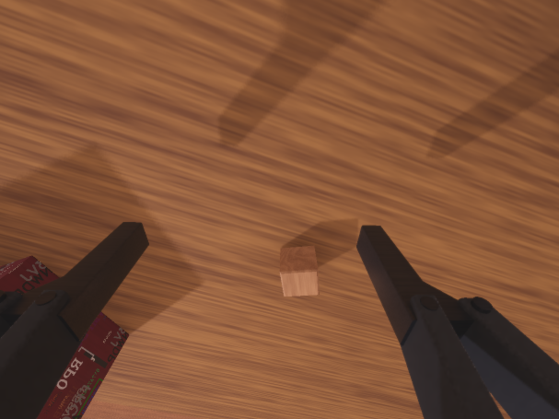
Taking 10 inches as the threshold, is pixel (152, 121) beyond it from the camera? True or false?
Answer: False
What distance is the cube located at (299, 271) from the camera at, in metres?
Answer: Roughly 0.135 metres
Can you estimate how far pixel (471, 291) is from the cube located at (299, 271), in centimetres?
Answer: Roughly 13.6 centimetres
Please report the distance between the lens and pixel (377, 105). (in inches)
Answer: Roughly 4.2 inches
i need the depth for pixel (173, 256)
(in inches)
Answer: Roughly 6.3 inches
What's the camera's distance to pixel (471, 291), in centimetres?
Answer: Roughly 17.3 centimetres
